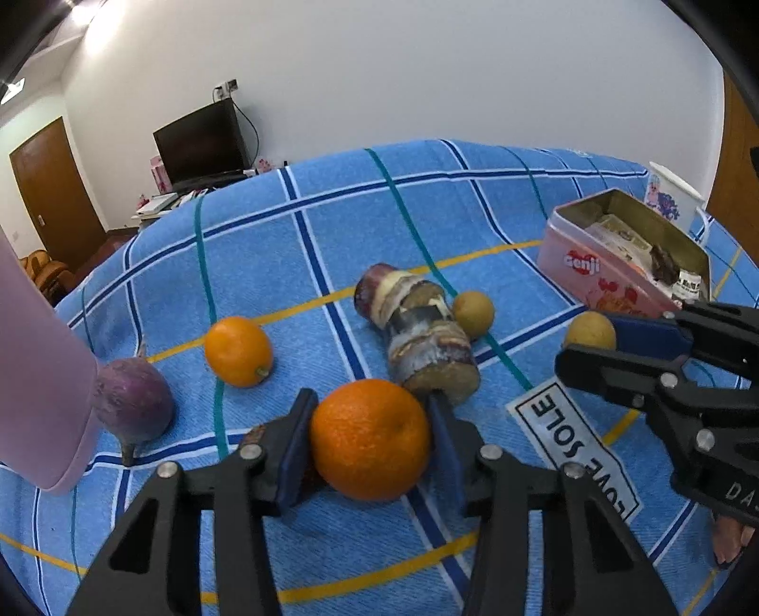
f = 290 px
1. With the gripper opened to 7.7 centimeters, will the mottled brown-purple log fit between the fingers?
Yep
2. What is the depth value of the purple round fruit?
Relative to the camera, the purple round fruit sits at a depth of 10.5 centimeters.
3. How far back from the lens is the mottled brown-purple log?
The estimated depth of the mottled brown-purple log from the camera is 12.4 centimeters.
